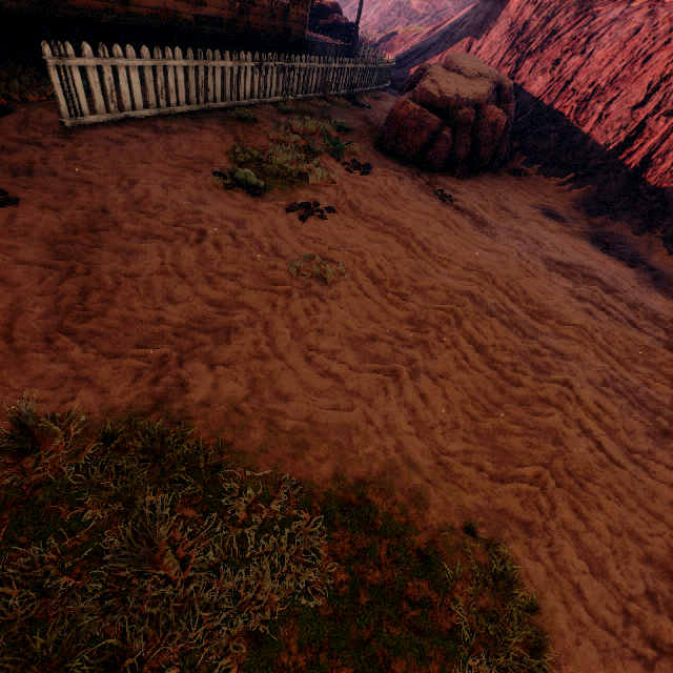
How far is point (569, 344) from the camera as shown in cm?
412

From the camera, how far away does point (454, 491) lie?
2428 millimetres

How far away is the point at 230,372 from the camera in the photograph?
8.79 feet

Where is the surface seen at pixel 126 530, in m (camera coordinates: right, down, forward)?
(-1.11, 1.03, 1.78)

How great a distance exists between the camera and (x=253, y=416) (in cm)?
247

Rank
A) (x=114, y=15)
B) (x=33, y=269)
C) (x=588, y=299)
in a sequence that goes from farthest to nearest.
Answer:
(x=114, y=15)
(x=588, y=299)
(x=33, y=269)

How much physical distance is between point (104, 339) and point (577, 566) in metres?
3.77

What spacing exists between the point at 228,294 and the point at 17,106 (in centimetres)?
539

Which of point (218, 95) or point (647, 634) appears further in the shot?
point (218, 95)

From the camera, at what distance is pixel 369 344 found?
330 cm

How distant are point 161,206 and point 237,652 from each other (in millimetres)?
4393

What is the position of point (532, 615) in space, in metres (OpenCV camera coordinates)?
(1.17, 1.66, 2.00)

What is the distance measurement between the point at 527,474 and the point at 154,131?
7332 mm

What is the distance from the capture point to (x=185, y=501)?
2.01 metres

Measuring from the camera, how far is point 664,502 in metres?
2.80

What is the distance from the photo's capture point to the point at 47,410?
2.18 metres

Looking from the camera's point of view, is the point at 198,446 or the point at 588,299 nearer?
the point at 198,446

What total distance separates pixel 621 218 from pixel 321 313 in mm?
8534

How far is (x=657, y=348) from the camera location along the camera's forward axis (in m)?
4.57

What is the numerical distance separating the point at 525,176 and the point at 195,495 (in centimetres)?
1093

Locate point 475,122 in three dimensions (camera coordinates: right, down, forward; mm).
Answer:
(3173, -4874, 7664)

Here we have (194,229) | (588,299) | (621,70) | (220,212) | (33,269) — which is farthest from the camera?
(621,70)

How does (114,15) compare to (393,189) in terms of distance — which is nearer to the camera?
(393,189)
